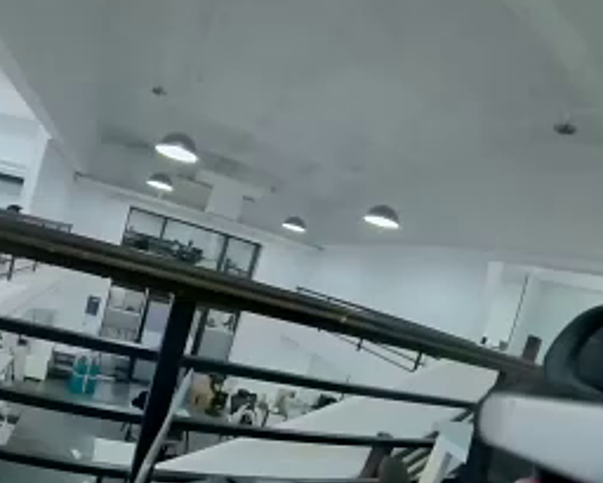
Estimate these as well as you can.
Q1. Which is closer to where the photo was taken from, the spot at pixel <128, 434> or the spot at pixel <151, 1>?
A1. spot at pixel <151, 1>

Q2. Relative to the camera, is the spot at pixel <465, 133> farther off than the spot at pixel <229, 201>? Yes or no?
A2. No.

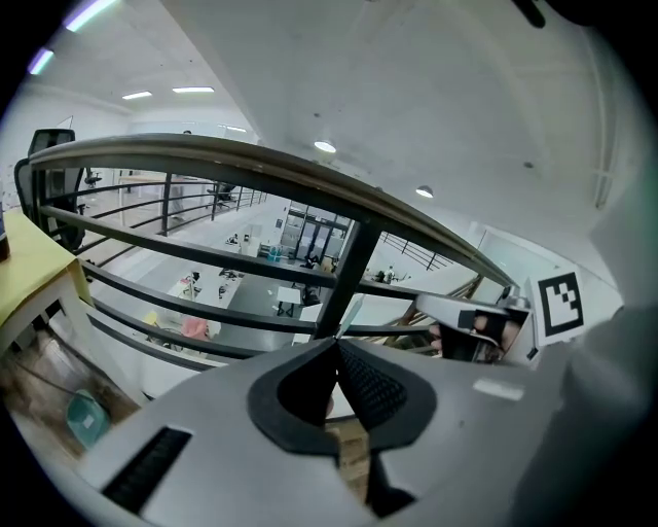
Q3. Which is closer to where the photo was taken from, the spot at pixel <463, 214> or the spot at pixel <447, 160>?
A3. spot at pixel <447, 160>

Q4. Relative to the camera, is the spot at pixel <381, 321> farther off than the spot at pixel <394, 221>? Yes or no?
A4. Yes.

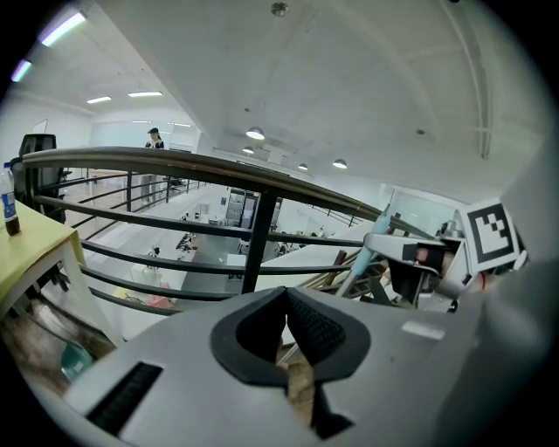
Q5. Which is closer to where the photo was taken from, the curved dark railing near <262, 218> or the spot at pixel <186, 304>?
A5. curved dark railing near <262, 218>

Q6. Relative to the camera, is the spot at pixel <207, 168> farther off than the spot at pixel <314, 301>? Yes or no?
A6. Yes.

